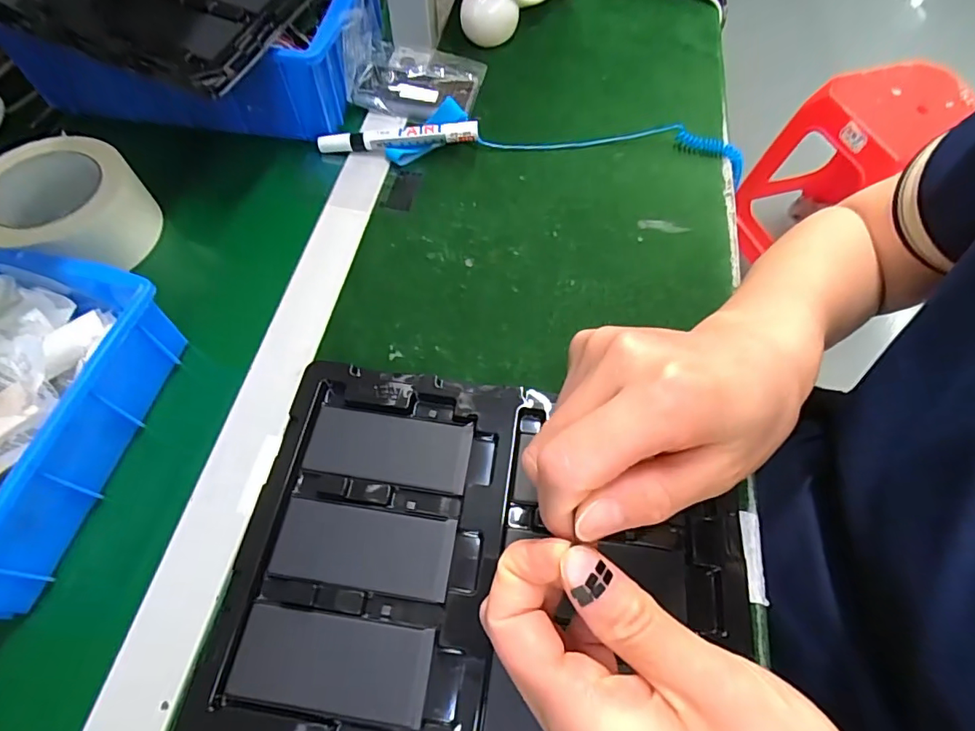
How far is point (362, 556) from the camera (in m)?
0.28
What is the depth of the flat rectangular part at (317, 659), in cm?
25.8
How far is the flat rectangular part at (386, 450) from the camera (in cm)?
31.3
